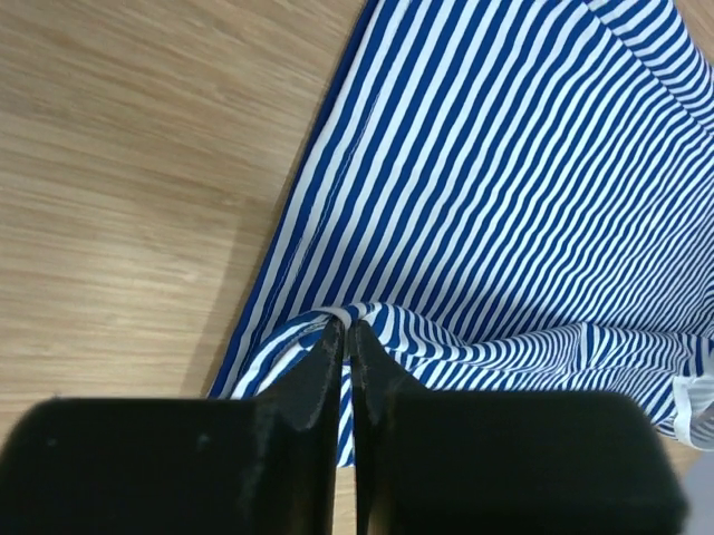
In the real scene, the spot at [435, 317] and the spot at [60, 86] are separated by 0.19 meters, point to point.
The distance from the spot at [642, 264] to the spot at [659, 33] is 0.16 meters.
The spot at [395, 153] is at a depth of 0.18 meters.
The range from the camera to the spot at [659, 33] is 0.20 meters.
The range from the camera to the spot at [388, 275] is 0.21 meters.
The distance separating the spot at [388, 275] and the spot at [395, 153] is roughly 0.06 meters.
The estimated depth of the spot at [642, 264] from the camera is 0.31 meters.
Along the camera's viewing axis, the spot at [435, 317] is 0.24 meters out.
